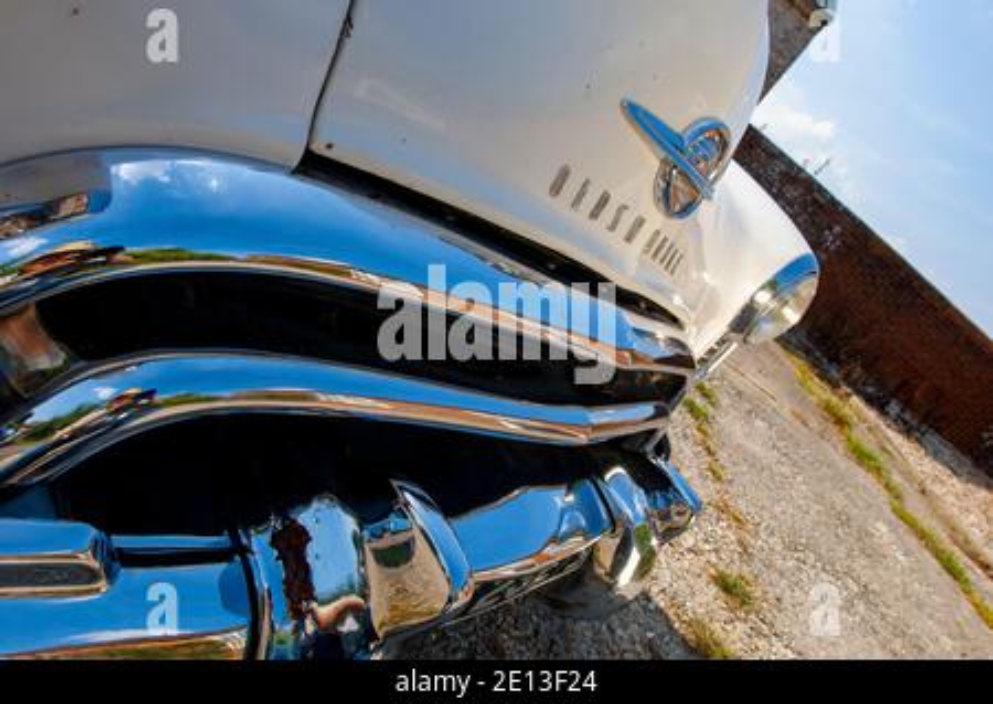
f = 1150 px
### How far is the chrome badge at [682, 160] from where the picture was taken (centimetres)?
162.3

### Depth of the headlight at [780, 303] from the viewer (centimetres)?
210.9

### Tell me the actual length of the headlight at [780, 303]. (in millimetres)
199

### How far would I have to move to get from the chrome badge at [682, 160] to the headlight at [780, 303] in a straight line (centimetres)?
58.0

